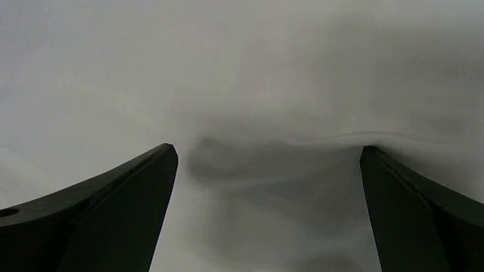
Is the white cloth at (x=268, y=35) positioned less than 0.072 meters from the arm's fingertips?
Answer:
yes
